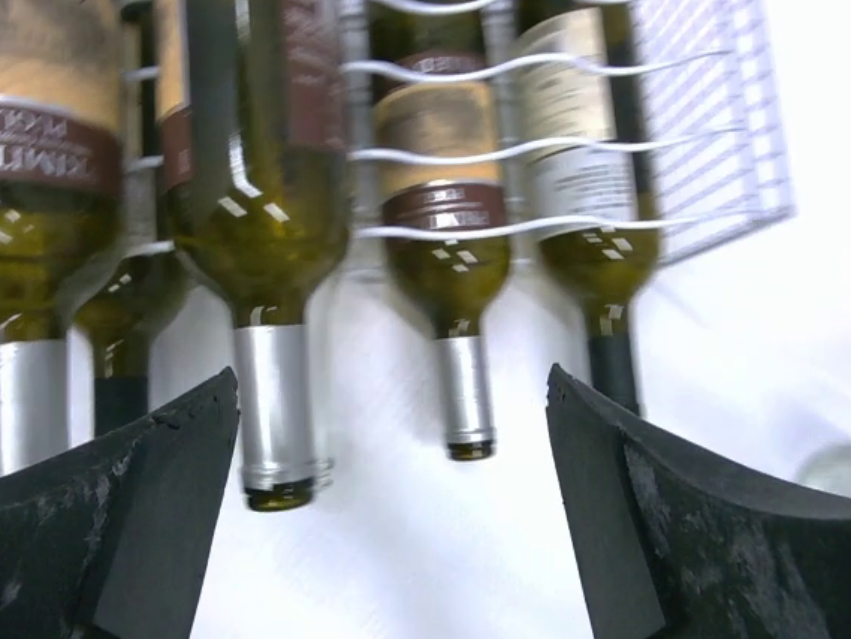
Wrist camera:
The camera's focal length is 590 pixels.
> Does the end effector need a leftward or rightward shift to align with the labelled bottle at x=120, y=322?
left
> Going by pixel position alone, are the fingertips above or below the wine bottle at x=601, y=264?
below
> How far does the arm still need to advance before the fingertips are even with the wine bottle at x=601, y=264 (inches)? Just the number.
5.9
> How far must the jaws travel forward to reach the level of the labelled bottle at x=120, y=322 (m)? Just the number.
0.108
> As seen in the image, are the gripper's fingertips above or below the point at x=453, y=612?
above
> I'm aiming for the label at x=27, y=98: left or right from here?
left
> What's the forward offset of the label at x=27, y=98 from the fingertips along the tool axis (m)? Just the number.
0.102
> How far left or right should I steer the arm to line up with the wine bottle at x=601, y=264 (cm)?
right 11.2
